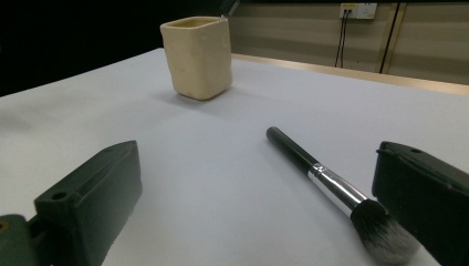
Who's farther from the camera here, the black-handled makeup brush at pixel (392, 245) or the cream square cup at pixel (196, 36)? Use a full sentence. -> Between the black-handled makeup brush at pixel (392, 245) and the cream square cup at pixel (196, 36), the one lying at greater depth is the cream square cup.
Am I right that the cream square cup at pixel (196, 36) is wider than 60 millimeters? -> yes
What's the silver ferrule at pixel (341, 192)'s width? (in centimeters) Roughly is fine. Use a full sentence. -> To grasp the silver ferrule at pixel (341, 192), the gripper must open about 2 centimeters.
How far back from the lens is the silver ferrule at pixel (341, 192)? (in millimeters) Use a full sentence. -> The z-distance from the camera to the silver ferrule at pixel (341, 192) is 185 millimeters.
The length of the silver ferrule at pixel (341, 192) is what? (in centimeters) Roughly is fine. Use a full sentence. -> End to end, the silver ferrule at pixel (341, 192) spans about 5 centimeters.
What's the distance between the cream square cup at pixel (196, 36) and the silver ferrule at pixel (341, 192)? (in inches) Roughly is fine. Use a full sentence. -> Between the cream square cup at pixel (196, 36) and the silver ferrule at pixel (341, 192), the distance is 10 inches.
